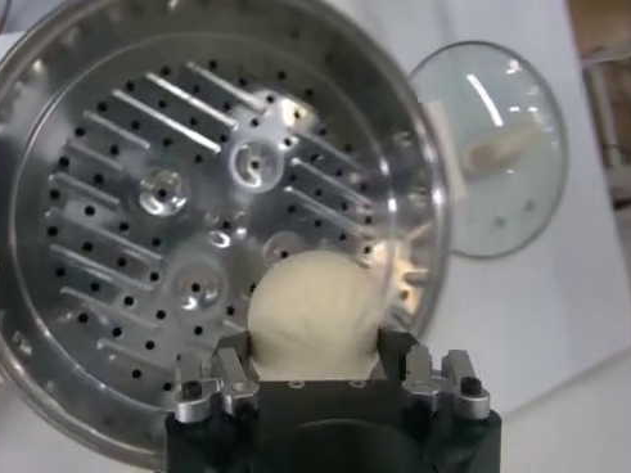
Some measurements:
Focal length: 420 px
Measured in 3D, the distance from the spot at column 251, row 207 to the spot at column 479, row 276 is 37 centimetres.
From the lens, the spot at column 251, row 207 is about 33 centimetres away.
The spot at column 542, row 319 is at a depth of 61 centimetres.
